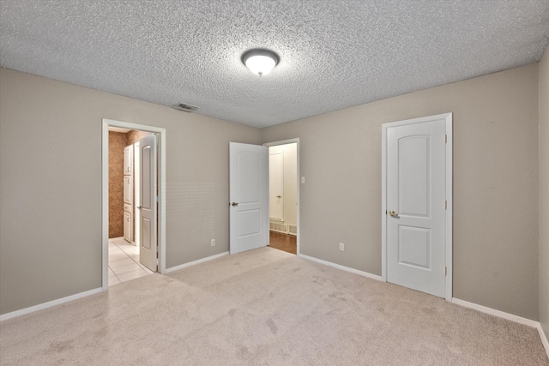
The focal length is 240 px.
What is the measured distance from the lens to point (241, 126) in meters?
4.50

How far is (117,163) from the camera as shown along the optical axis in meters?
5.48

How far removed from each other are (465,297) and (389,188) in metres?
1.39

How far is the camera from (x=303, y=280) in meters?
3.15

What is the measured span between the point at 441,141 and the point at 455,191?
582 mm

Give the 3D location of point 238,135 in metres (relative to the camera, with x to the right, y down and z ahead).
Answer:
(-0.67, -0.91, 4.44)

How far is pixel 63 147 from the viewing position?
257cm

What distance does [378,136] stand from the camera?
10.4 feet

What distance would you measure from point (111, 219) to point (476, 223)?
21.5ft

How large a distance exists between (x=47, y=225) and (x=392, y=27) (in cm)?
368

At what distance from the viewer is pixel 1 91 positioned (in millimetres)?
2225

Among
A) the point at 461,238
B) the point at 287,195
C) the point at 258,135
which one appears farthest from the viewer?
the point at 287,195

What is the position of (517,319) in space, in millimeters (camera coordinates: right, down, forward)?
(2287, 1283, 2211)

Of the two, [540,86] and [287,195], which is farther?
[287,195]

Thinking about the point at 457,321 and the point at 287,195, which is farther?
the point at 287,195

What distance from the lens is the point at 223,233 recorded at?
4164 mm

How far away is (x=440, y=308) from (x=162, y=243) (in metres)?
3.51

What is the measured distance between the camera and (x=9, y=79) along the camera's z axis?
2.26 m

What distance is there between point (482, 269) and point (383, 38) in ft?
8.06

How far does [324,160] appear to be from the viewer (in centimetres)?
376

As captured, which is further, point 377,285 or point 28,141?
point 377,285

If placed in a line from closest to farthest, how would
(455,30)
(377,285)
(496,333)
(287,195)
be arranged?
(455,30), (496,333), (377,285), (287,195)

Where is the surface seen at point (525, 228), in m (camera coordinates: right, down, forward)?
(2.35, 0.42, 2.20)
